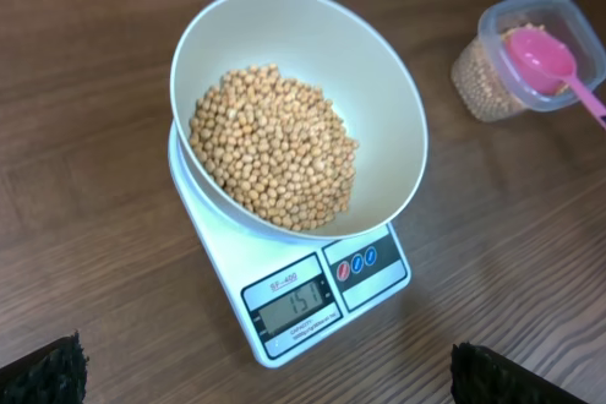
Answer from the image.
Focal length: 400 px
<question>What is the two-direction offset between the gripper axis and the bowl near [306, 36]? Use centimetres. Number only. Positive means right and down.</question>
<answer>[2.0, -6.7]</answer>
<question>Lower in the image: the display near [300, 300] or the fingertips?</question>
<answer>the fingertips</answer>
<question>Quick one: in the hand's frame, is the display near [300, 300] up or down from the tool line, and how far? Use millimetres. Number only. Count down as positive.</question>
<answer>110</answer>
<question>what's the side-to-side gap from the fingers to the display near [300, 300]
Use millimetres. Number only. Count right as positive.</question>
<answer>17</answer>
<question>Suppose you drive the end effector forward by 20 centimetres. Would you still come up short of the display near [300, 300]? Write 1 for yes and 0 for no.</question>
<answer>0</answer>
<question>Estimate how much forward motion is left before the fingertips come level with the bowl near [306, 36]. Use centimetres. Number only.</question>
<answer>24.2</answer>
